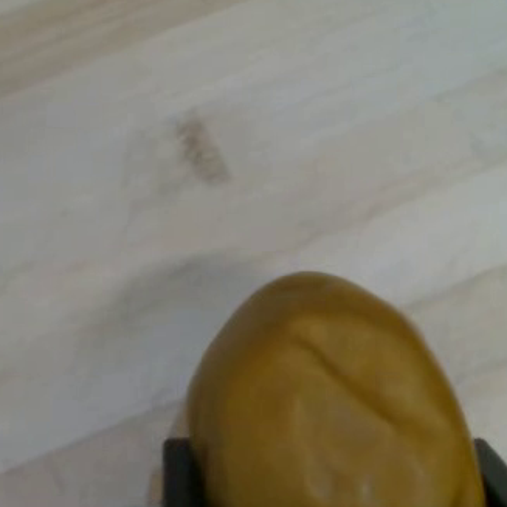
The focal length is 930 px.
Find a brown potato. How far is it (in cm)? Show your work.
Pixel: (329, 433)
Edge pixels: (206, 492), (468, 432)
Size in the image = √((468 - 206)² + (492 - 432)²) = 269 px
Actual size ≈ 4.6 cm
Distance from the camera = focal length · actual size / size in the image = 930 · 4.6 / 269 = 15.9 cm
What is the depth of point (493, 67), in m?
0.256
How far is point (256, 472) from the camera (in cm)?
15.4
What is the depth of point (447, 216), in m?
0.244
